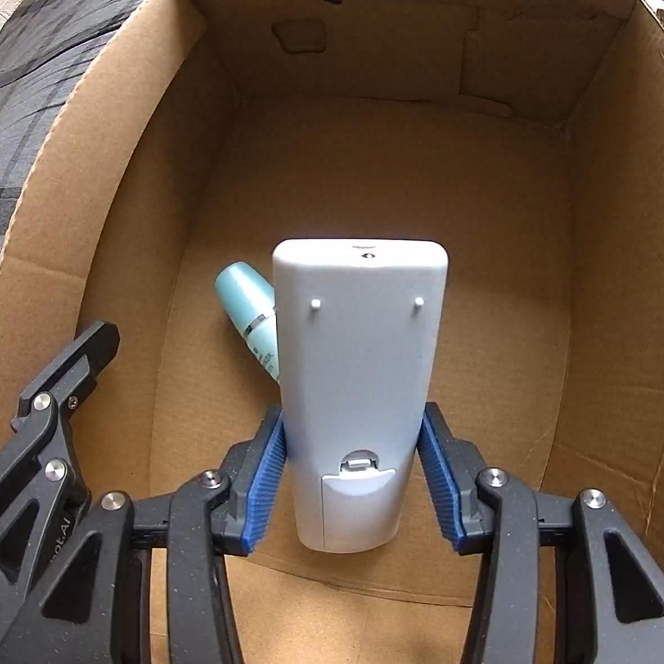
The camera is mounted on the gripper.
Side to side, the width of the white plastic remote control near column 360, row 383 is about 4.3 cm.
